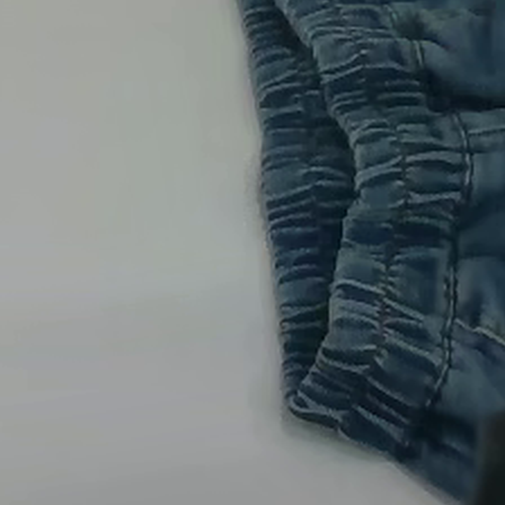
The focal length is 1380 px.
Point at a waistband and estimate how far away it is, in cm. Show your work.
Location: (355, 215)
Edges: (265, 202), (470, 178)
Span in pixels = √((470 - 265)² + (202 - 178)²) = 206 px
Real span ≈ 7.7 cm
Distance from the camera = focal length × real span / span in pixels = 1380 × 7.7 / 206 = 51.6 cm
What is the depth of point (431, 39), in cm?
55.0
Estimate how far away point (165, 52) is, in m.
0.584
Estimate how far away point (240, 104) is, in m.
0.573
